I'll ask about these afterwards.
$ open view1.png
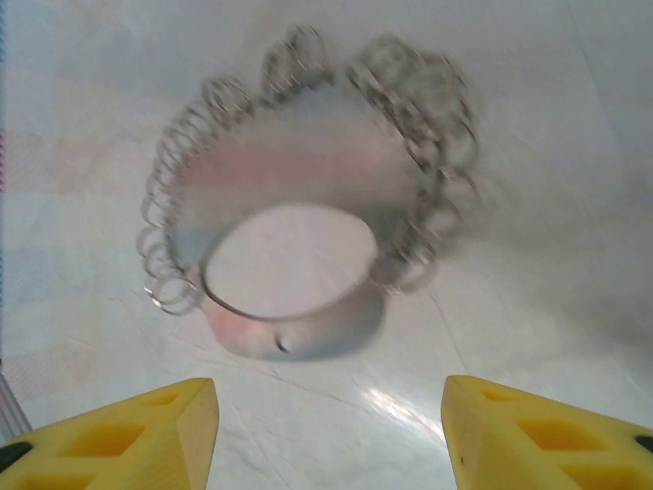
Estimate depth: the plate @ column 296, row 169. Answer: Approx. 17 cm.
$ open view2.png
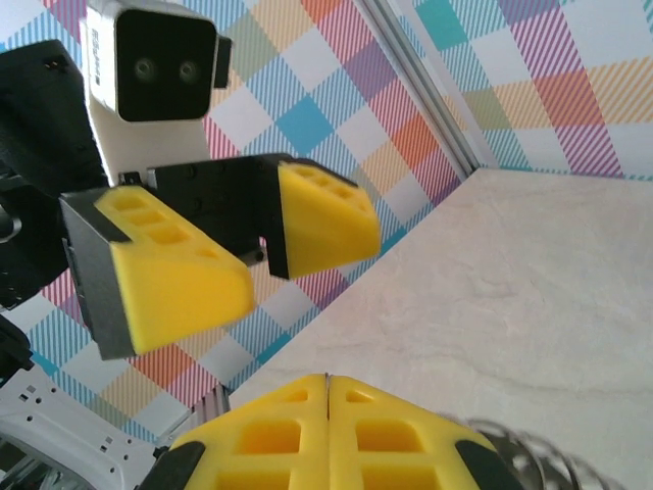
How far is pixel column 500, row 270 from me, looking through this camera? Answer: Approx. 59 cm.
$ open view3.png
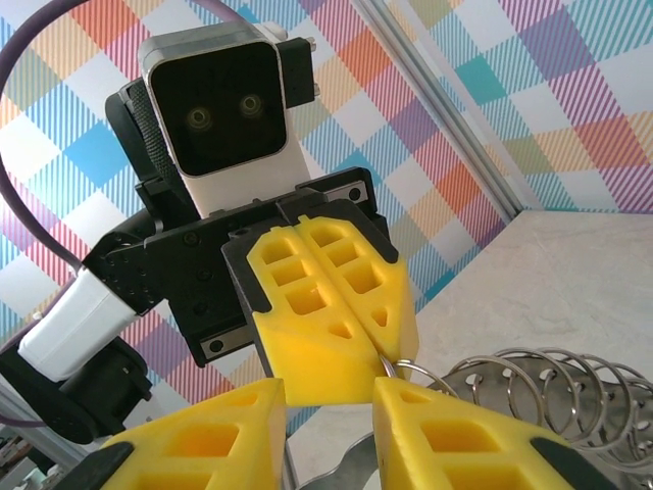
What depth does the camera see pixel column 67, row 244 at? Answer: Approx. 73 cm.
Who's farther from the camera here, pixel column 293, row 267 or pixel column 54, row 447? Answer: Pixel column 54, row 447.
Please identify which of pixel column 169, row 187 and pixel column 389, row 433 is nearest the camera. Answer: Pixel column 389, row 433.
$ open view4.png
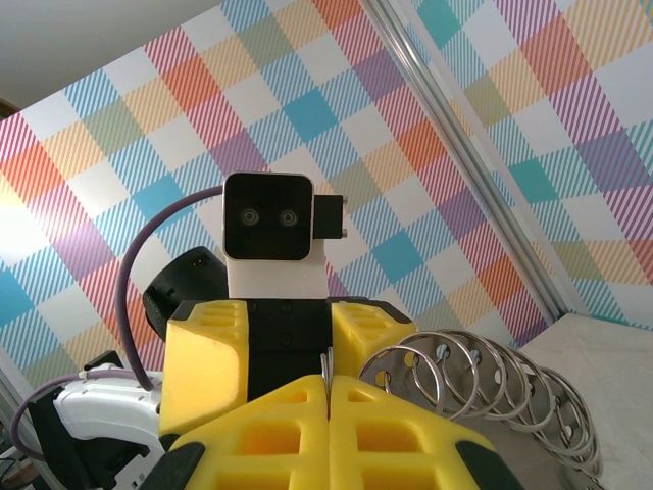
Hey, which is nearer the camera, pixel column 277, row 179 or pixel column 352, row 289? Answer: Pixel column 277, row 179.
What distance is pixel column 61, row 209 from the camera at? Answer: Approx. 76 cm.
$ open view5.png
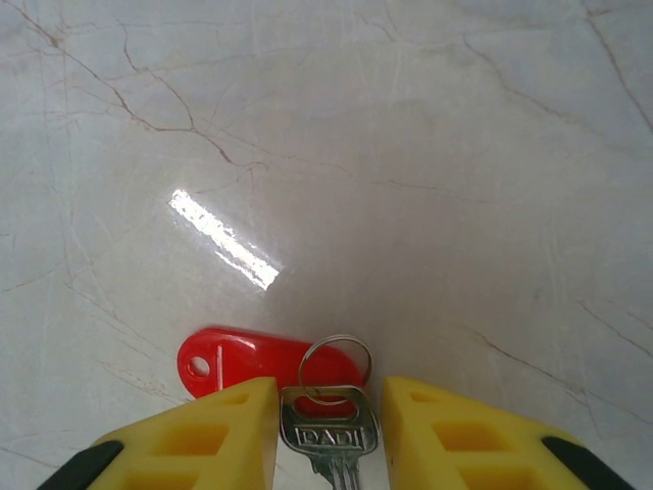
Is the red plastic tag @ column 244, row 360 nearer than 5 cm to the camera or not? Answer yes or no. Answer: No.
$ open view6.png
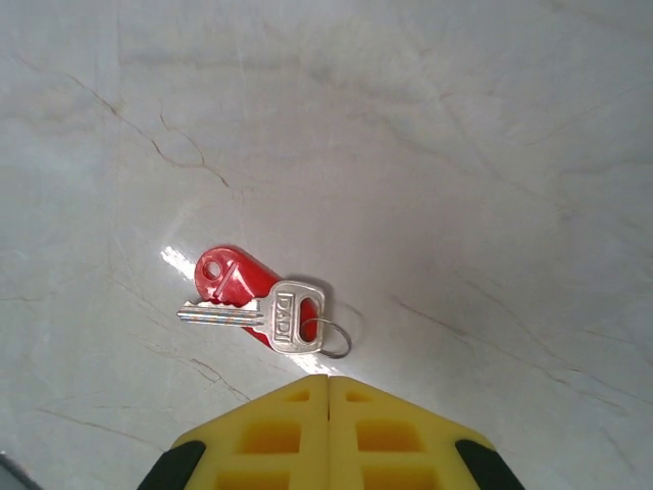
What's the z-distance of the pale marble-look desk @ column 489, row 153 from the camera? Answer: Approx. 12 cm.
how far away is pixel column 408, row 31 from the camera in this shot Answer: Approx. 12 cm.
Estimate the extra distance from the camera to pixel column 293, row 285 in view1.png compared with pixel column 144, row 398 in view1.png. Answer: Approx. 10 cm.
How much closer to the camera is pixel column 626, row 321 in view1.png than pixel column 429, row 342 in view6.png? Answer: 3 cm.
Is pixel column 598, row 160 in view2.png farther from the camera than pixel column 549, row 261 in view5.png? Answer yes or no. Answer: Yes.
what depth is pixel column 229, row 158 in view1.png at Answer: Approx. 20 cm.
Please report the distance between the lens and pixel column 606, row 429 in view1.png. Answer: Approx. 7 cm.
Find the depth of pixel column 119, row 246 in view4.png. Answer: Approx. 78 cm.
